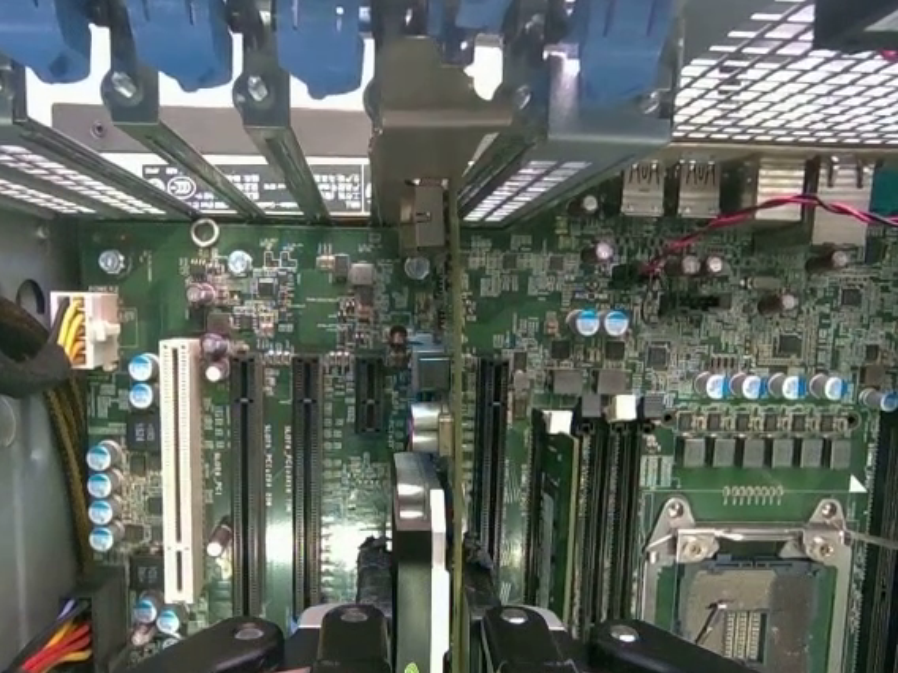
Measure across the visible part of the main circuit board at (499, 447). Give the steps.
Actual size ≈ 27.2 cm
Edge pixels: (89, 424), (872, 468)
Apparent size = √((872 − 89)² + (468 − 424)²) = 784 px
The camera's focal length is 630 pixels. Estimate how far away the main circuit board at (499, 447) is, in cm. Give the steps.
Depth = focal length × actual size ÷ apparent size = 630 × 27.2 ÷ 784 = 21.9 cm
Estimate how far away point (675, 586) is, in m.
0.219
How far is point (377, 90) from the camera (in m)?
0.096
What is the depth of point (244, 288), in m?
0.205
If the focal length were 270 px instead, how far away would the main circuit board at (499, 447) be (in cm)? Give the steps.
Depth = focal length × actual size ÷ apparent size = 270 × 27.2 ÷ 784 = 9.4 cm
